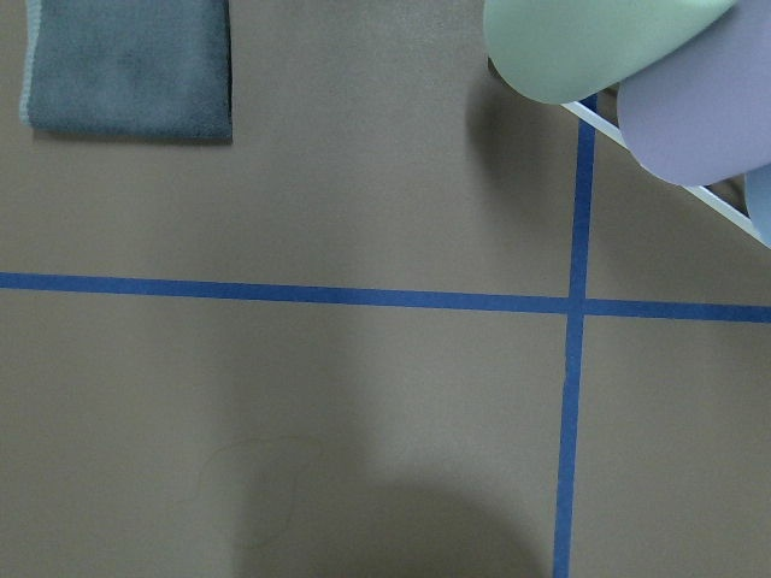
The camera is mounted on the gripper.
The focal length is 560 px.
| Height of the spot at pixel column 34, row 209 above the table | 0in. |
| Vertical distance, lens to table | 13in. |
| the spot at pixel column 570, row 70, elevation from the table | 4in. |
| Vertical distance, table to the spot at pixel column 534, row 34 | 4in. |
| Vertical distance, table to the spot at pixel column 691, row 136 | 4in. |
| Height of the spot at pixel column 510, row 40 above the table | 3in. |
